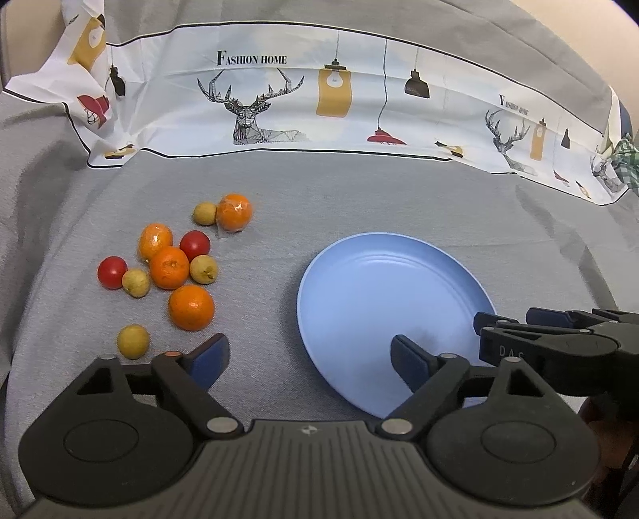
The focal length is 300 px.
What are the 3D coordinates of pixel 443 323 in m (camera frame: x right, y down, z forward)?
(0.128, 0.055, 0.270)

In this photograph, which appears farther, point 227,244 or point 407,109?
point 407,109

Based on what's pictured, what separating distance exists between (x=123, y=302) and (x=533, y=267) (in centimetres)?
51.6

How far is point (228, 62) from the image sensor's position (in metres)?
0.417

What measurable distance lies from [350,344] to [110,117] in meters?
0.481

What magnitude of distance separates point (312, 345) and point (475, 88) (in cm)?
64.6

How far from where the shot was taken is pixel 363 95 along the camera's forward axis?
1.599ft

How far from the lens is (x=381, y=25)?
16.38 inches

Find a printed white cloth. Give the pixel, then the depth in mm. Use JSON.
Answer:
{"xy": [279, 100], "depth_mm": 467}

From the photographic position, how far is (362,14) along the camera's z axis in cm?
39.9

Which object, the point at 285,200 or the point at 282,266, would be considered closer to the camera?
the point at 282,266

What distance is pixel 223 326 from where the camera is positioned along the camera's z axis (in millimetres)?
241

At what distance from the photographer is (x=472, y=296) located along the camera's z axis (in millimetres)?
280

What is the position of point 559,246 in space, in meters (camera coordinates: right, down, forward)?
(0.446, -0.038, 0.400)

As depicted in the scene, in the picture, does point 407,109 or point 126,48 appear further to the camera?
point 407,109

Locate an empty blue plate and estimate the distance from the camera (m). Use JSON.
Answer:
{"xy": [383, 303], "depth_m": 0.277}

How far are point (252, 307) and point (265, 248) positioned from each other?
0.239 feet

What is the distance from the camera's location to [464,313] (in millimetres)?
277

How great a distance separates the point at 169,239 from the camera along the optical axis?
0.269 meters

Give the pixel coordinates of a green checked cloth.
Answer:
[627,163]
